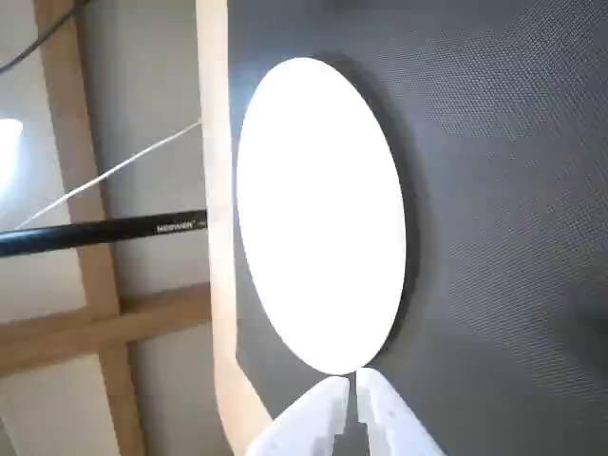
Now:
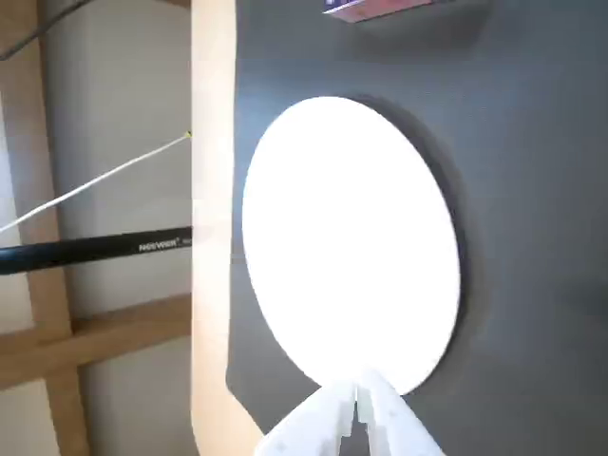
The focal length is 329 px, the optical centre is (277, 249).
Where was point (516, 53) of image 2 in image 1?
out of view
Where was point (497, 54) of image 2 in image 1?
out of view
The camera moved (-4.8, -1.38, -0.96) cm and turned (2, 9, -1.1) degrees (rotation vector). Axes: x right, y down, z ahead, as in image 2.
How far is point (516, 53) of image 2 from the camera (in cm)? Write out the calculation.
Same point in image 1: out of view, so can't triangulate
Depth by eye ~ 13.3 cm
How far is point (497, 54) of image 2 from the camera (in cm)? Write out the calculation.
Same point in image 1: out of view, so can't triangulate
Depth by eye ~ 13.9 cm
